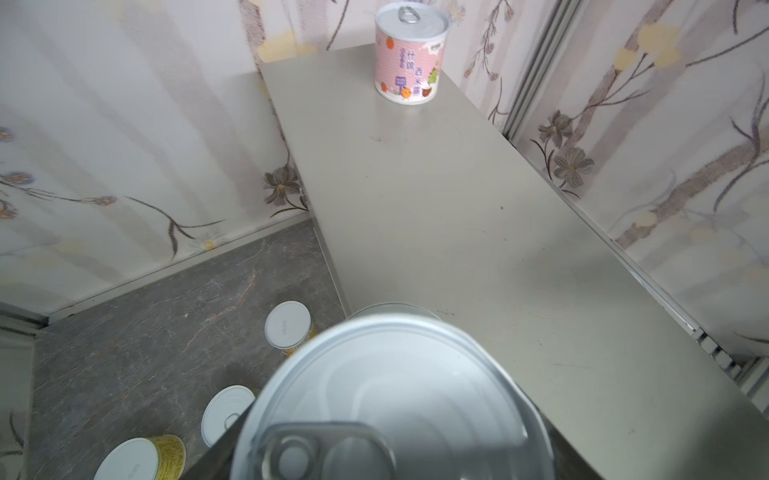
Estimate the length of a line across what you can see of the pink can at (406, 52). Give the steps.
True span ≈ 6.8 cm
Opposite edges: (375, 46), (441, 59)
Span in the image = √((441 - 375)² + (59 - 46)²) = 67 px
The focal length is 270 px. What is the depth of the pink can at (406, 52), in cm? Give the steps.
Depth = focal length · true span / span in the image = 270 · 6.8 / 67 = 27.4 cm
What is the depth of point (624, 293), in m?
0.202
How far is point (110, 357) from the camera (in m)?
0.468
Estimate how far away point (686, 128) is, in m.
0.517
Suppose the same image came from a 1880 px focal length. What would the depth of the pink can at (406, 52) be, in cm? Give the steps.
Depth = focal length · true span / span in the image = 1880 · 6.8 / 67 = 190.8 cm
